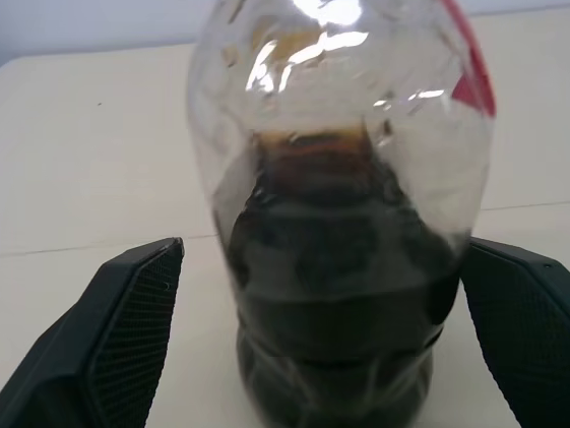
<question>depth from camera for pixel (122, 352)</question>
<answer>0.064 m</answer>
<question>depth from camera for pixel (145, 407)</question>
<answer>0.071 m</answer>
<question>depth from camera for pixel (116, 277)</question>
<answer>0.072 m</answer>
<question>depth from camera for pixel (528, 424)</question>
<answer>0.071 m</answer>
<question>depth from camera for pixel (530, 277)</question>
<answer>0.072 m</answer>
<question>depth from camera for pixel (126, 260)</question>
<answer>0.077 m</answer>
